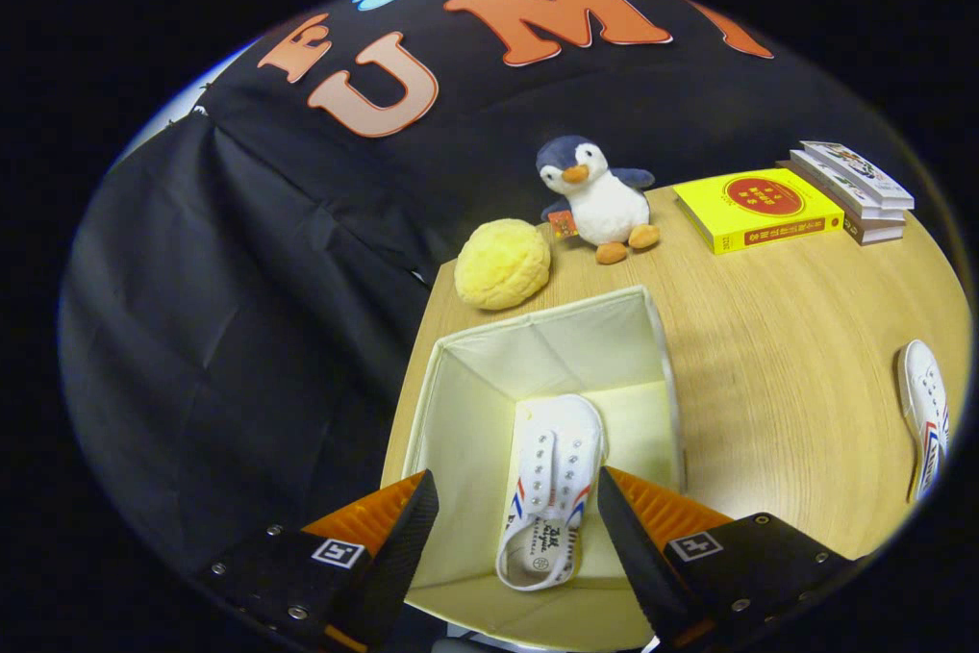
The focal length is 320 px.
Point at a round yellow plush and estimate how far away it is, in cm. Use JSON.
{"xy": [503, 263], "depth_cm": 44.0}
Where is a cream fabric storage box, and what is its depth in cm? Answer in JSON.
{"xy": [465, 374], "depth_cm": 31.9}
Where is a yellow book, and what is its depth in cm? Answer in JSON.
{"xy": [758, 211], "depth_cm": 31.6}
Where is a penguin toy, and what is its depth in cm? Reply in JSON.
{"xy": [594, 199], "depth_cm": 39.4}
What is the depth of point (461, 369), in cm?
31.2
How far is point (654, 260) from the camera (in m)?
0.42
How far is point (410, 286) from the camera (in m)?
0.93
